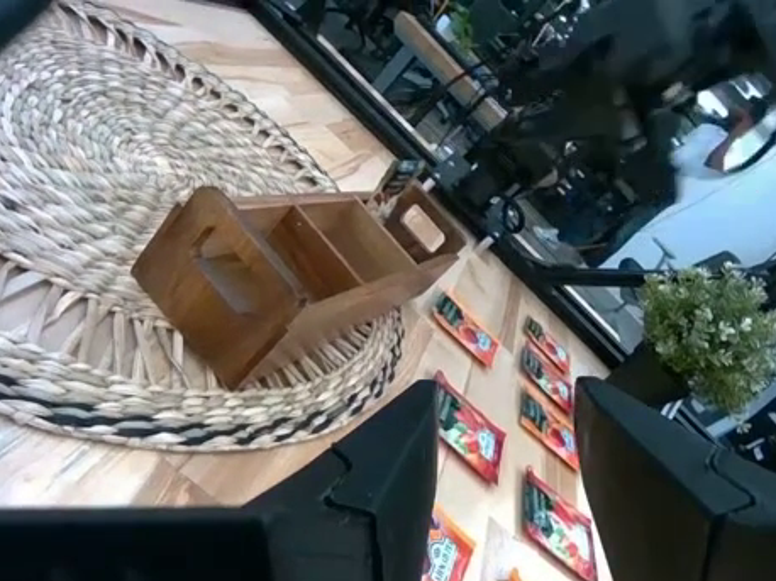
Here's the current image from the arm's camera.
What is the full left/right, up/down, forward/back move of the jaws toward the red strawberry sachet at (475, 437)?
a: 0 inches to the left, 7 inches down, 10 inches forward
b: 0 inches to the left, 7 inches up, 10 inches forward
a
